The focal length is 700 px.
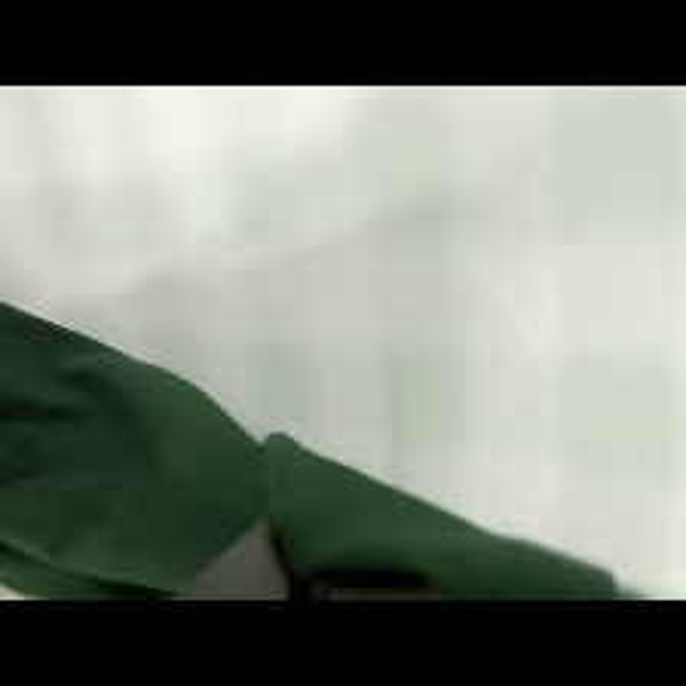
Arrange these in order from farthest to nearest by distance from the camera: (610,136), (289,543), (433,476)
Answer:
(433,476) > (610,136) > (289,543)

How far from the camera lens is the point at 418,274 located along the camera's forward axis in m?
0.293

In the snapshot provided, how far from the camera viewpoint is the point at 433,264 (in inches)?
11.29

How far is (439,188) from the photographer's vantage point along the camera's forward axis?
272 millimetres

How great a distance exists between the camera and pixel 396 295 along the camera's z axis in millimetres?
303

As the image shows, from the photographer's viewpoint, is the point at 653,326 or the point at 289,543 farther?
the point at 653,326

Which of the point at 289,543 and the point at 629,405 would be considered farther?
the point at 629,405

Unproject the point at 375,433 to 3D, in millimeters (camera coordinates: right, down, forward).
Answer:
(37, 25, 334)

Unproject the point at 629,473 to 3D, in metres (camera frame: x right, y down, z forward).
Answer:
(0.124, 0.035, 0.264)

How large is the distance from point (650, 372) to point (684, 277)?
36 millimetres

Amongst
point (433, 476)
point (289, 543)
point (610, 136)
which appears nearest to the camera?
point (289, 543)

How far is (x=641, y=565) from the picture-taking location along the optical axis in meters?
0.269

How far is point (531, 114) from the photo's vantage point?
0.244m

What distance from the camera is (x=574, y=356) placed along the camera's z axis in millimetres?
265

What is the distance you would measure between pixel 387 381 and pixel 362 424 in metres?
0.028

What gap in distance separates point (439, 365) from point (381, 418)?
0.139 feet

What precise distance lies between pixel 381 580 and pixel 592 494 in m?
0.167

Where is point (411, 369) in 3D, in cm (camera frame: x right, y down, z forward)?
(5.1, -0.5, 31.1)

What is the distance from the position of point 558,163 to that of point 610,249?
0.114 feet

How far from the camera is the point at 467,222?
0.271 m

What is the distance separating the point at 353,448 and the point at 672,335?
0.152m

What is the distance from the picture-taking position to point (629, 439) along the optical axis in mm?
262
